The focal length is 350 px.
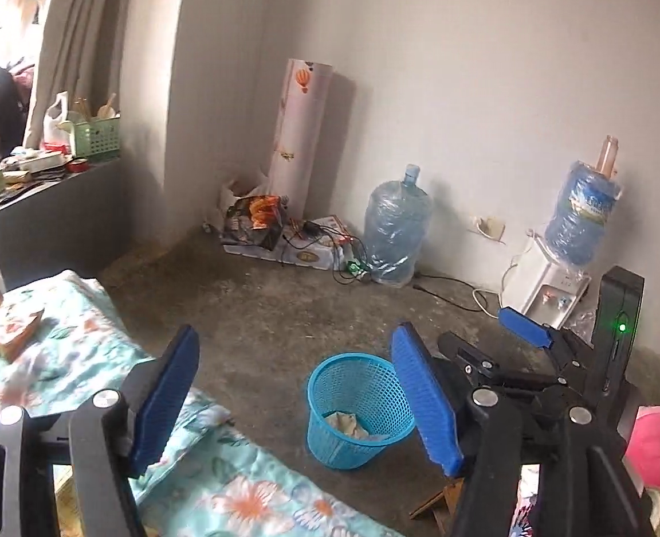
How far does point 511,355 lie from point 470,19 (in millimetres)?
1385

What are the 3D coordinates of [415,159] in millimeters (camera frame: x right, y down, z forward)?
(385, -472, 1476)

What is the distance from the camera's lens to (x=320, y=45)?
1339 mm

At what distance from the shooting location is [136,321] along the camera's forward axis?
100.0 cm

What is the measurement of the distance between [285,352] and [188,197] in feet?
2.554

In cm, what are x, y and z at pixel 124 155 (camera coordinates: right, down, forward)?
(-81.4, -44.2, 117.5)

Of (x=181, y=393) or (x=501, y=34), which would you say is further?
(x=501, y=34)

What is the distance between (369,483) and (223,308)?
2.413ft

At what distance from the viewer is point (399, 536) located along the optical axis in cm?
25.9

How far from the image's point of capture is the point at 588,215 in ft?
3.612

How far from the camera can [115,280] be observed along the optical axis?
1.118 m

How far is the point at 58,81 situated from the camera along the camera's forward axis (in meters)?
0.853

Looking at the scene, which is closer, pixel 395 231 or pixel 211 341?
pixel 211 341

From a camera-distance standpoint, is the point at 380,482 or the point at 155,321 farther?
the point at 155,321

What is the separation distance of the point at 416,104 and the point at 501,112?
37.7cm

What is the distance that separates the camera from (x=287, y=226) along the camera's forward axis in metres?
1.491

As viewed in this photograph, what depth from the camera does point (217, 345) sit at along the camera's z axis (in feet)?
3.349

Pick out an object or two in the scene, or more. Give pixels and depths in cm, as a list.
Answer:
- grey cabinet [49,221]: 80.9 cm
- brown packet [9,330]: 28.2 cm
- bed [261,525]: 24.0 cm
